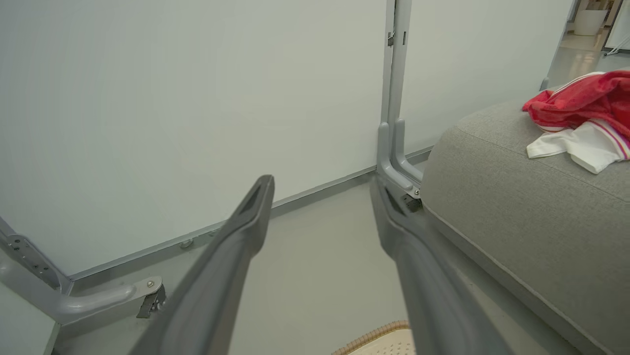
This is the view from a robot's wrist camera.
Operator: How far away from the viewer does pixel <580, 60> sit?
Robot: I'd say 2.272 meters.
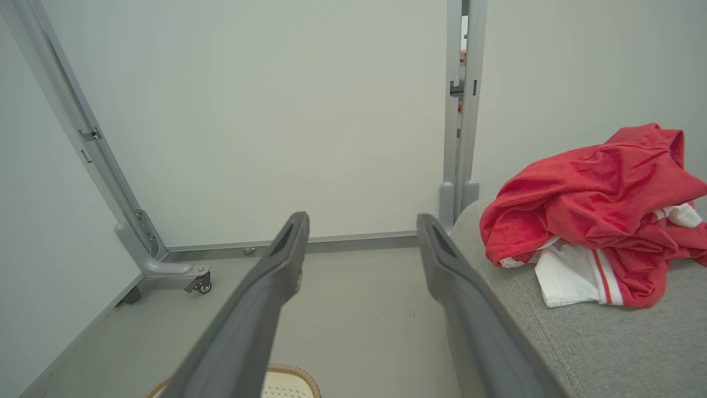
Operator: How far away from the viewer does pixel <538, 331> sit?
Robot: I'd say 0.250 meters.
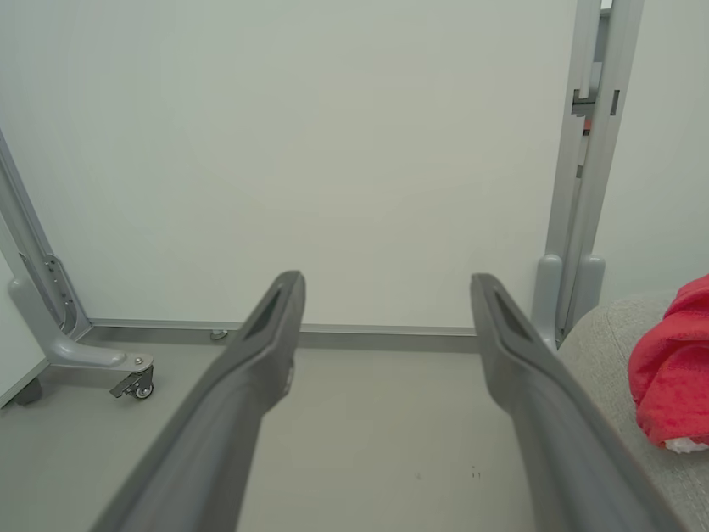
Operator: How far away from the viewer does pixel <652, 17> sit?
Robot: I'd say 0.475 meters.
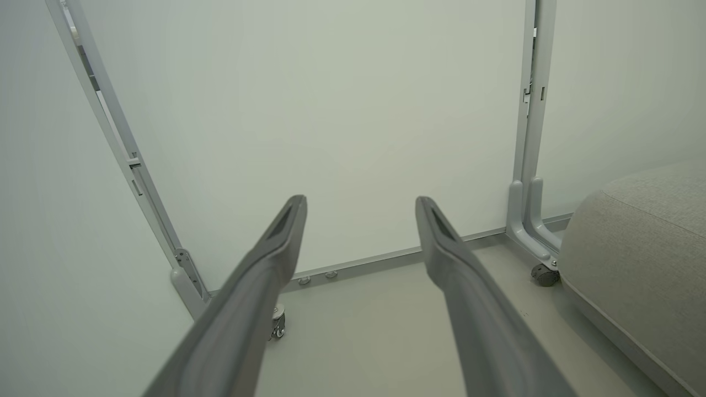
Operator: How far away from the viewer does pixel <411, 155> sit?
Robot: I'd say 0.688 meters.
